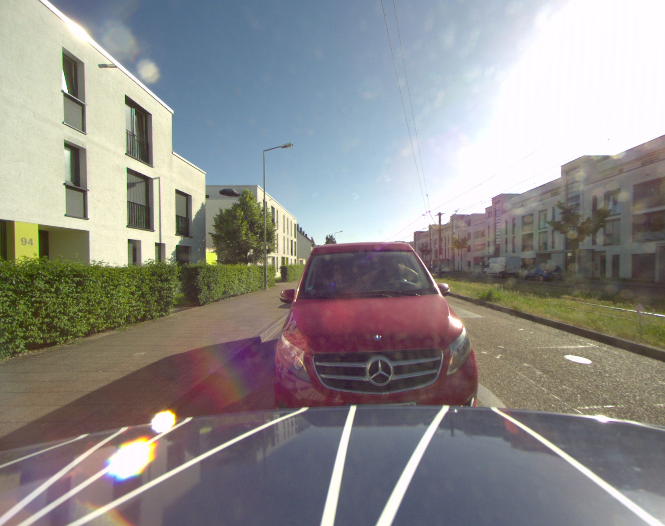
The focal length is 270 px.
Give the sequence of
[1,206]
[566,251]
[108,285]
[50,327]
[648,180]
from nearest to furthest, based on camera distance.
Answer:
1. [50,327]
2. [108,285]
3. [1,206]
4. [648,180]
5. [566,251]

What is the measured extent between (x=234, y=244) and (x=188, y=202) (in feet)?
10.7

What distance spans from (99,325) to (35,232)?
472 cm

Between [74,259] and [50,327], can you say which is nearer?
[50,327]

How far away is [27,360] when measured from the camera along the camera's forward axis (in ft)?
16.6

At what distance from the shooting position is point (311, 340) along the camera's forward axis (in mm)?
2413

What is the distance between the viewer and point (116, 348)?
5.59 m

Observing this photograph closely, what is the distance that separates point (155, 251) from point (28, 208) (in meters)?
5.19

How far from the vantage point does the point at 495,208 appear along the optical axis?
4565 cm

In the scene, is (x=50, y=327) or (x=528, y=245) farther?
(x=528, y=245)

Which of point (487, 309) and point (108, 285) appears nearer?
point (108, 285)

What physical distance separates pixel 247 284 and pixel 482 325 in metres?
11.1

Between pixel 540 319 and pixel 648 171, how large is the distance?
27.7 metres

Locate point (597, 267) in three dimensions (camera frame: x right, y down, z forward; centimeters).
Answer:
(2854, 55, 2710)

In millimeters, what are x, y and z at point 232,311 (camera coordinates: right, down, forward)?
(-3330, 1679, 9581)

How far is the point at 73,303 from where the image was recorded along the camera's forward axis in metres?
5.53

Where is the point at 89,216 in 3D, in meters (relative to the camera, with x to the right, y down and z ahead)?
(-8.12, -1.54, 10.00)

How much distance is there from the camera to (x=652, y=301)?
34.2 ft

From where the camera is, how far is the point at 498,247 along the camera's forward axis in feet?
147

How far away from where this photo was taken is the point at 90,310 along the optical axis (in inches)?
232

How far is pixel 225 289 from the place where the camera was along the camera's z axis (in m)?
11.8

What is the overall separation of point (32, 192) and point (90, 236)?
1.98 m

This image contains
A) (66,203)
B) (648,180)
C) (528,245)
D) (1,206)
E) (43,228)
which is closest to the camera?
(1,206)
